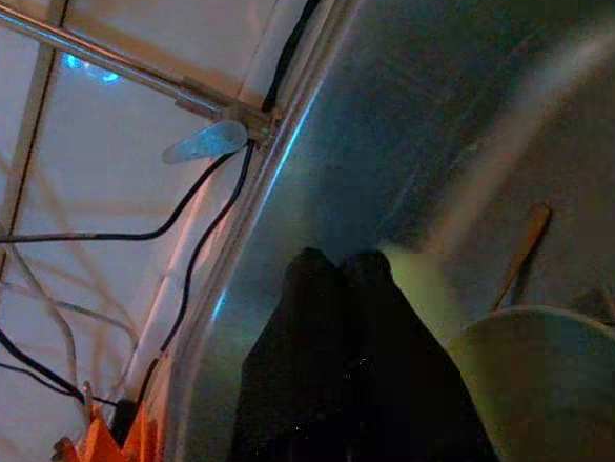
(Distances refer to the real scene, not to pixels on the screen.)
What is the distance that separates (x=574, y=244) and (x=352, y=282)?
277 millimetres

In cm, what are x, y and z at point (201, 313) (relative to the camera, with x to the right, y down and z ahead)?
(-10.4, 8.1, 41.1)

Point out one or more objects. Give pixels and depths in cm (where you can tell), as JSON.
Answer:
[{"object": "pale bowl", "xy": [545, 388]}, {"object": "wooden stick", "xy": [523, 252], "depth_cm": 32.8}]

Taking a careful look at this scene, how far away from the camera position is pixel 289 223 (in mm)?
380

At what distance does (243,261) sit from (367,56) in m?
0.204

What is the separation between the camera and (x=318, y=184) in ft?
1.212

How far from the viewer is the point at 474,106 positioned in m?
0.354

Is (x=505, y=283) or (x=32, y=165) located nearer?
(x=505, y=283)

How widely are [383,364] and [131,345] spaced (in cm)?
52.5

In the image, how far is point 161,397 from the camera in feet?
1.473

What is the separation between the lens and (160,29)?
1.260 feet

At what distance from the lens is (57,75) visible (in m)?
0.378

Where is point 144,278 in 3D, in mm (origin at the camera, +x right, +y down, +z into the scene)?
(-189, 55, 486)

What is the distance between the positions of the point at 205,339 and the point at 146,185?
0.171 meters

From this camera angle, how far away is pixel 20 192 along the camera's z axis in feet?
1.343

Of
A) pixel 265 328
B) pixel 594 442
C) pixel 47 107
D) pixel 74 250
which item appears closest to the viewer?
pixel 265 328

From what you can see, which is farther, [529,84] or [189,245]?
[189,245]

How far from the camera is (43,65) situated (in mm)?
367
